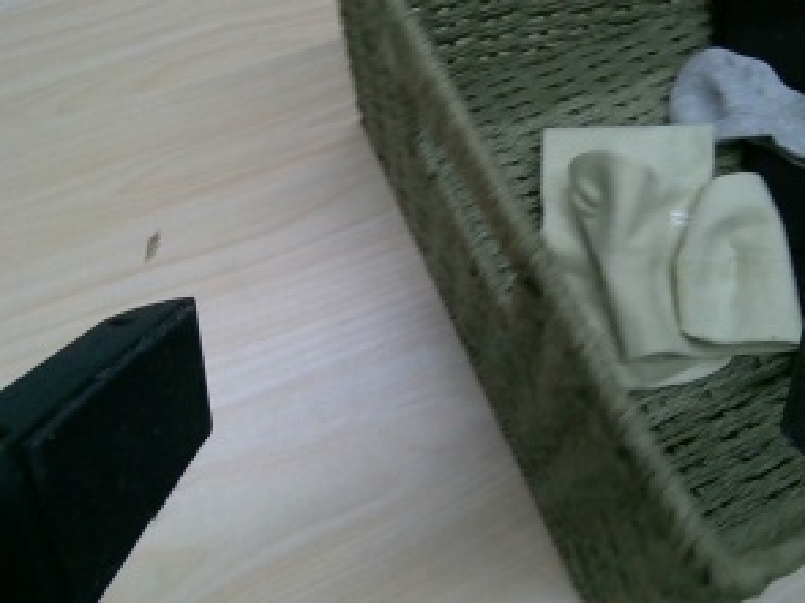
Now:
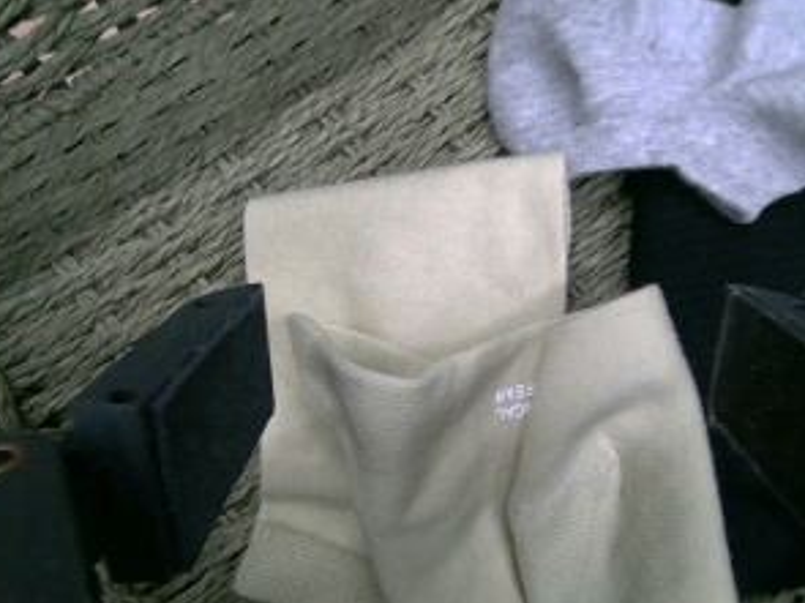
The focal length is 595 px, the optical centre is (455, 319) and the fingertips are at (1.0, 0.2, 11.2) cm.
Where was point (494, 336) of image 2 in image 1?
[672, 186]
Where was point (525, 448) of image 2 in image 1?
[685, 238]
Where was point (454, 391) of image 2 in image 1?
[651, 198]
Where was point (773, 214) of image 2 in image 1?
out of view
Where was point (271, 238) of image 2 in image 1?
[555, 143]
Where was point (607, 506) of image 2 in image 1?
[728, 279]
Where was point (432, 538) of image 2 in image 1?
[635, 264]
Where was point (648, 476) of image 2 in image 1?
[753, 261]
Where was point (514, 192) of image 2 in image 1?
[687, 135]
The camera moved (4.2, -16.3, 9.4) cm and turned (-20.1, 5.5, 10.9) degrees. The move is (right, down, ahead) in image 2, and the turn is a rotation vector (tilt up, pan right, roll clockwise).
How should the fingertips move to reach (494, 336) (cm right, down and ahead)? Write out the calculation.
Same point in image 1: (672, 186)
Lens distortion: small
Without the rotation = (672, 186) rotated by (20.1, -5.5, -10.9) degrees = (585, -95)
Disparity in y = -95 - 336 = -431 px
Pixels from centre = -95 - 319 = -414 px
Depth = (focal length × move down - pixels from centre × move ahead) / disparity = (595 × (-16.3) - (-414) × 9.4) / (-431) = (-9698.5 - (-3891.6)) / (-431) = -5806.9 / (-431) = 13.5 cm
Right of the camera = (x - centre x) × depth / focal length = (494 - 455) × 13.5 / 595 = 0.9 cm
Down from the camera = (y - centre y) × depth / focal length = (336 - 319) × 13.5 / 595 = 0.4 cm
Offset = (right, down, depth) - fingertips = (0.9, 0.4, 13.5) - (1.0, 0.2, 11.2) = (-0.1, 0.2, 2.3) cm
If I closed now, would that point be between the fingertips? no
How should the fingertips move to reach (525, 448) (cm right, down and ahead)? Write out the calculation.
Same point in image 1: (685, 238)
Lens distortion: small
Without the rotation = (685, 238) rotated by (20.1, -5.5, -10.9) degrees = (604, -31)
Disparity in y = -31 - 448 = -479 px
Pixels from centre = -31 - 319 = -350 px
Depth = (focal length × move down - pixels from centre × move ahead) / disparity = (595 × (-16.3) - (-350) × 9.4) / (-479) = (-9698.5 - (-3290)) / (-479) = -6408.5 / (-479) = 13.4 cm
Right of the camera = (x - centre x) × depth / focal length = (525 - 455) × 13.4 / 595 = 1.6 cm
Down from the camera = (y - centre y) × depth / focal length = (448 - 319) × 13.4 / 595 = 2.9 cm
Offset = (right, down, depth) - fingertips = (1.6, 2.9, 13.4) - (1.0, 0.2, 11.2) = (0.6, 2.7, 2.2) cm
If I closed now, would that point be between the fingertips? no
